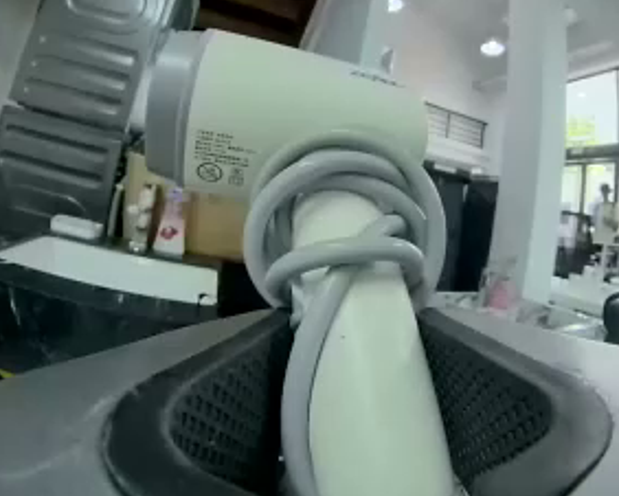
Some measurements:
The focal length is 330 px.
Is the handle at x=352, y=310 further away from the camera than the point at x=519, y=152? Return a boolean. False
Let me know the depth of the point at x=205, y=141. The camera is 11.7 cm from the point at x=205, y=141.
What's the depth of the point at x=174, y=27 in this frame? It's about 114.4 cm away.
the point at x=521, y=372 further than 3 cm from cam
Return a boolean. True
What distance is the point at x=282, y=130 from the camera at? I'd say 11.6 cm.
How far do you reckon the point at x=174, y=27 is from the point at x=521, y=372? About 154.8 cm, straight-line.
